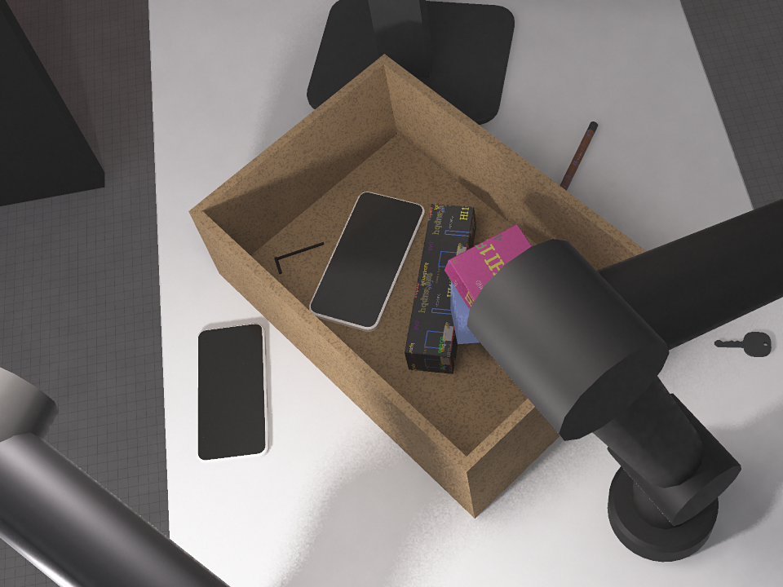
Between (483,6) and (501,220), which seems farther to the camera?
(483,6)

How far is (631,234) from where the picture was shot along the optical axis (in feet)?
3.91

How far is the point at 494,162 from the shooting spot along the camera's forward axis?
3.737 ft

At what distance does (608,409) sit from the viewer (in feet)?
1.98

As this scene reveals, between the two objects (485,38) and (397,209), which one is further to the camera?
(485,38)

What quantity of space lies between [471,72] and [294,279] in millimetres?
317

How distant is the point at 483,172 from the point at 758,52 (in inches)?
58.77

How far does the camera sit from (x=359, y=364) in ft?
3.35

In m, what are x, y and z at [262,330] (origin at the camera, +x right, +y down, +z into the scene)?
(-0.131, 0.038, 1.178)

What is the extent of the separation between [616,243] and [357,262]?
0.28m

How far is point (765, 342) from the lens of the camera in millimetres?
1113

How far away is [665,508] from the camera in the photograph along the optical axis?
907 millimetres

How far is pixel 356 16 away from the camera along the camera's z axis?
1.37 meters

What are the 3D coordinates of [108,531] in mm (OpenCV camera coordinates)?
(-134, 113, 552)

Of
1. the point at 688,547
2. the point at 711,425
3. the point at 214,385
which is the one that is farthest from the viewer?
the point at 214,385

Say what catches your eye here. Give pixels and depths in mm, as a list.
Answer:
- box [435, 290]: 1137 mm
- monitor [435, 58]: 1322 mm

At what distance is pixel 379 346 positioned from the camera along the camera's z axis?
1.16 m

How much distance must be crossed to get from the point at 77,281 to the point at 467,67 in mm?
1305
